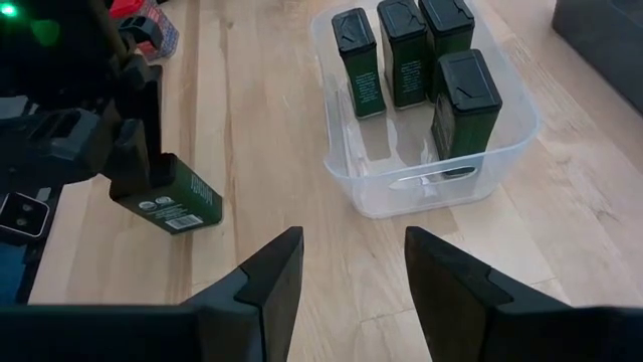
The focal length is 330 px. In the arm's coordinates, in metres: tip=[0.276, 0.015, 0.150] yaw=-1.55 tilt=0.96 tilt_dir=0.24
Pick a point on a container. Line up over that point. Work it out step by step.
Container: at (407, 176)
Spot straight below the gripper: (401, 317)
Offset right in the picture ≈ 0.020 m
Offset up in the picture ≈ 0.079 m
Picture right, in the arm's axes = (cos(yaw), sin(yaw)) = (cos(-1.55), sin(-1.55)) = (0.021, -1.000)
Picture up, in the arm's axes = (-sin(yaw), cos(yaw)) = (1.000, 0.021)
Move = offset right × picture right + offset up × picture up = 0.020 × (0.021, -1.000) + 0.079 × (1.000, 0.021) = (0.079, -0.018) m
New position = tip + move = (0.276, 0.015) + (0.079, -0.018) = (0.355, -0.003) m
Distance to move = √(0.079² + (-0.018)²) = 0.081 m
Lined up to begin with (within 0.02 m)? 0.081 ≥ 0.02, so no
